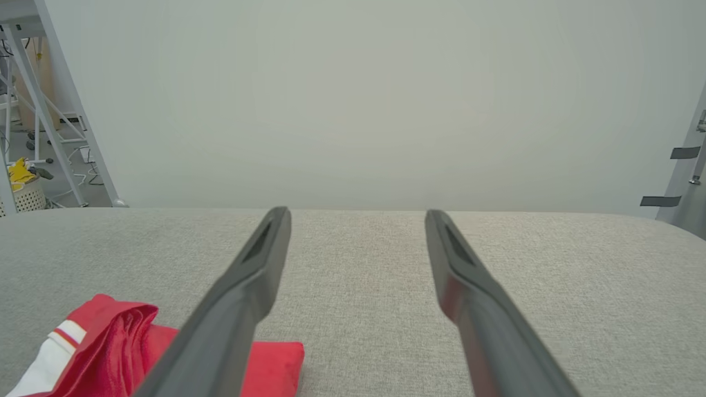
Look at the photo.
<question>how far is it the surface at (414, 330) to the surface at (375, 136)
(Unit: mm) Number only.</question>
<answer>426</answer>
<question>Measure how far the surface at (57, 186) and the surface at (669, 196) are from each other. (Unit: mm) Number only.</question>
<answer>2308</answer>
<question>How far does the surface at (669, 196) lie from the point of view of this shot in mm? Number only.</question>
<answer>611</answer>
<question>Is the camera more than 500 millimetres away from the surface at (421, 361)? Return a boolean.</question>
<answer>false</answer>
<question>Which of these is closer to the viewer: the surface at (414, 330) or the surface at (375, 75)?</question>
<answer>surface at (414, 330)</answer>
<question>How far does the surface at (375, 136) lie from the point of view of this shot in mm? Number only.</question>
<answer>639</answer>
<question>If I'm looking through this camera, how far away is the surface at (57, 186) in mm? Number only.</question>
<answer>1634</answer>
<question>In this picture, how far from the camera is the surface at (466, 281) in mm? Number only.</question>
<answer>80</answer>
